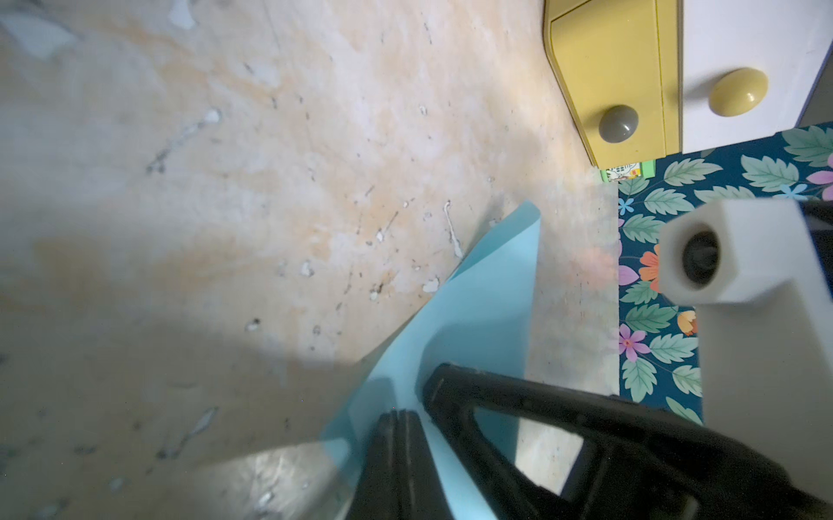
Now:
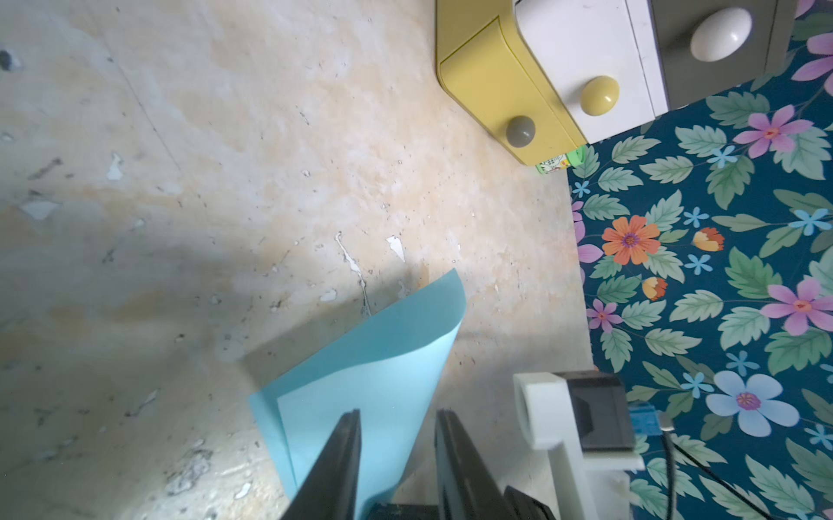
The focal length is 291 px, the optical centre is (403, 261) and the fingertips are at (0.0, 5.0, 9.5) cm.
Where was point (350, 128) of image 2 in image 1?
[469, 66]
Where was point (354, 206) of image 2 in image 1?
[464, 170]
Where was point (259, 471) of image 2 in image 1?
out of view
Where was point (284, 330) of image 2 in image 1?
[383, 327]
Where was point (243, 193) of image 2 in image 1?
[354, 114]
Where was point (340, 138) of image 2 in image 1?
[459, 76]
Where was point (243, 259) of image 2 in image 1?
[346, 213]
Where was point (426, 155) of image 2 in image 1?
[528, 128]
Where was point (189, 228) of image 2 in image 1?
[283, 146]
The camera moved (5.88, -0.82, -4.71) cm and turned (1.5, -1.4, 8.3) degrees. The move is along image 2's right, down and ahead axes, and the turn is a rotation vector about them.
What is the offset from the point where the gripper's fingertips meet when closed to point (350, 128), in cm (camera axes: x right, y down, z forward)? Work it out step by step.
Same point in image 1: (469, 66)
Lens distortion: small
With the camera's turn undone = (469, 66) rotated by (-1.5, 1.4, -8.3) degrees = (447, 68)
Shift in x = 447 - 350 = 97 px
Pixels from centre = 447 - 403 = 44 px
Depth = (focal length * move right - pixels from centre * move ahead) / shift = (291 * 5.88 - 44 * (-4.71)) / 97 = (1711.08 - (-207.24)) / 97 = 1918.32 / 97 = 19.8 cm
Right of the camera: about -3.6 cm
Down from the camera: about -8.5 cm
From the fingertips = (right, down, depth) - fingertips = (-3.6, -8.5, 19.8) - (0.0, 5.0, 9.5) = (-3.6, -13.5, 10.3) cm
Between the fingers? no
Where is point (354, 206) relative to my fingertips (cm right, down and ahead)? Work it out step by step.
Same point in image 1: (464, 170)
Lens distortion: small
With the camera's turn undone = (464, 170) rotated by (-1.5, 1.4, -8.3) degrees = (458, 170)
Shift in x = 458 - 354 = 104 px
Pixels from centre = 458 - 403 = 55 px
Depth = (focal length * move right - pixels from centre * move ahead) / shift = (291 * 5.88 - 55 * (-4.71)) / 104 = (1711.08 - (-259.05)) / 104 = 1970.13 / 104 = 18.9 cm
Right of the camera: about -3.2 cm
Down from the camera: about -3.4 cm
From the fingertips = (right, down, depth) - fingertips = (-3.2, -3.4, 18.9) - (0.0, 5.0, 9.5) = (-3.2, -8.4, 9.4) cm
Between the fingers? no
